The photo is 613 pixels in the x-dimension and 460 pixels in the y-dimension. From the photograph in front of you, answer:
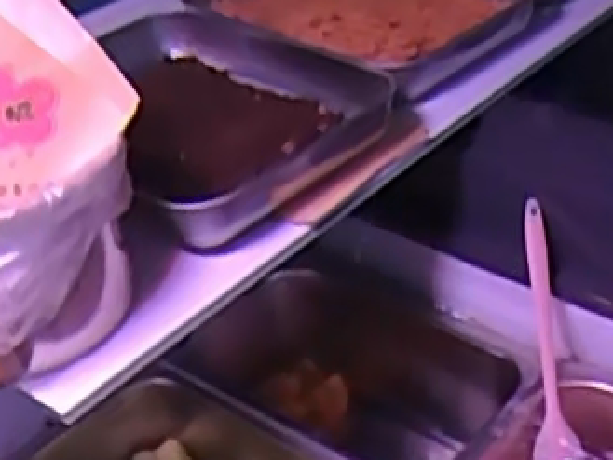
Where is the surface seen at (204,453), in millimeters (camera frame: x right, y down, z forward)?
(-74, 163, 833)

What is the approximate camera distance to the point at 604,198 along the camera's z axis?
0.732m

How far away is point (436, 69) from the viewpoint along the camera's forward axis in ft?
2.621

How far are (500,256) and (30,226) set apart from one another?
361 mm

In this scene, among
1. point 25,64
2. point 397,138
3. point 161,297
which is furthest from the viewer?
point 397,138

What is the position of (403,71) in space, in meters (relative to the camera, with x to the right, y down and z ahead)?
(0.065, -0.106, 0.736)

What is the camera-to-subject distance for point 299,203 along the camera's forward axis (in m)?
0.679

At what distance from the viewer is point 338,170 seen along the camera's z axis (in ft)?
2.251

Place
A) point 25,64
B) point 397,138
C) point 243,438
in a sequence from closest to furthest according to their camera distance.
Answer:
point 25,64, point 397,138, point 243,438

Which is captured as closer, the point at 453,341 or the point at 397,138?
the point at 397,138

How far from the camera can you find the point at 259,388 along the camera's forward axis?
35.27 inches

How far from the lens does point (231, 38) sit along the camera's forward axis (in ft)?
2.557

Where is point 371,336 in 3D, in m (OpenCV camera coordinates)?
(0.052, 0.084, 0.887)

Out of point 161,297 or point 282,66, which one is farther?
point 282,66

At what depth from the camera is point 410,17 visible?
2.676ft

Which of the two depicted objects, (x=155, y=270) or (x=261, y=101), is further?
(x=261, y=101)

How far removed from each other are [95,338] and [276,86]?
0.241 metres

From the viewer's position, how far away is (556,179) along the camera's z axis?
73.3 cm

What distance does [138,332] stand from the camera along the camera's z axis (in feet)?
2.030

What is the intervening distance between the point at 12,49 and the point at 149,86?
0.295 m

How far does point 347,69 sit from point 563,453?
0.294m

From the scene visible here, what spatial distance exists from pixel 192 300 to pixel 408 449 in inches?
12.26

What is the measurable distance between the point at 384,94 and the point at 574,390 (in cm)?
25.2
